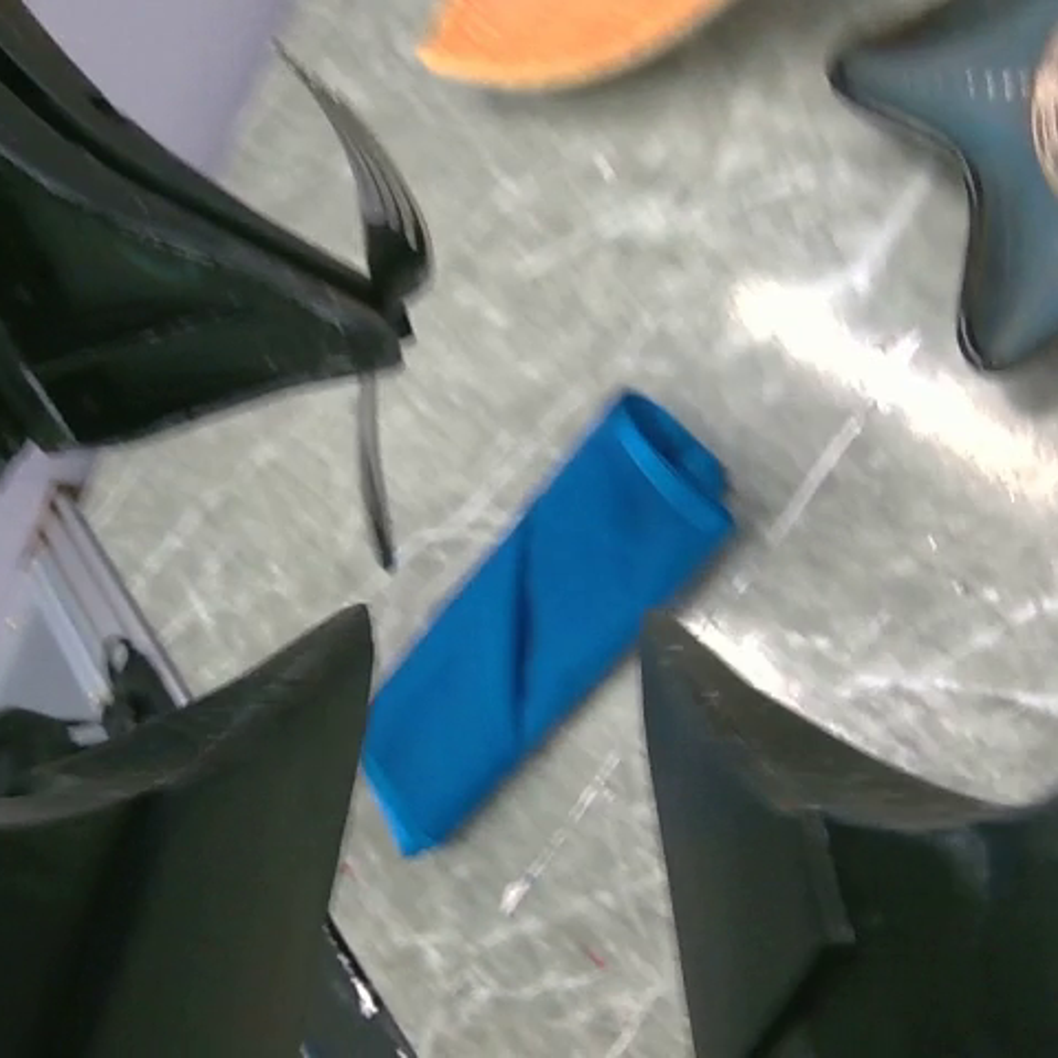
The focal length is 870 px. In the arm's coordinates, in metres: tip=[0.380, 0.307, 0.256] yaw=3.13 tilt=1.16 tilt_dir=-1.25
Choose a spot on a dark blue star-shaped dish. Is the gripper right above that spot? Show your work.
Dark blue star-shaped dish: pixel (953, 76)
Spot straight below the gripper: (885, 654)
Error right in the image ≈ 0.047 m
Error up in the image ≈ 0.206 m
Image right, in the arm's axes = (cos(yaw), sin(yaw)) = (cos(3.13), sin(3.13)) = (-1.000, 0.012)
Image up, in the arm's axes = (-sin(yaw), cos(yaw)) = (-0.012, -1.000)
Move = error right · image right + error up · image up = 0.047 · (-1.000, 0.012) + 0.206 · (-0.012, -1.000) = (-0.049, -0.205) m
Goal = tip + move = (0.380, 0.307) + (-0.049, -0.205) = (0.331, 0.102) m
Distance to move = √((-0.049)² + (-0.205)²) = 0.211 m
Lined up (within 0.02 m)? 0.211 ≥ 0.02, so no
